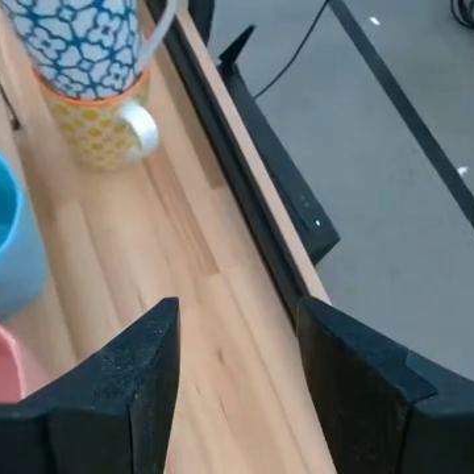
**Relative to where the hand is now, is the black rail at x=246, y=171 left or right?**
right

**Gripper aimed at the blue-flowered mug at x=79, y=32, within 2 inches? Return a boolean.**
false

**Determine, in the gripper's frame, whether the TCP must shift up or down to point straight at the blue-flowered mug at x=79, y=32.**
up

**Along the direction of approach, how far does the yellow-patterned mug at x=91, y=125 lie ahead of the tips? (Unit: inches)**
roughly 9.0 inches

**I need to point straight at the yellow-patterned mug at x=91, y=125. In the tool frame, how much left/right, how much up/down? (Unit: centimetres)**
left by 9.3 centimetres; up by 2.2 centimetres

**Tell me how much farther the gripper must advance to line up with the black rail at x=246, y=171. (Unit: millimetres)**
roughly 293 millimetres

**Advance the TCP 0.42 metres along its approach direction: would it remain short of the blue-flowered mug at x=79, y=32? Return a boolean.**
false

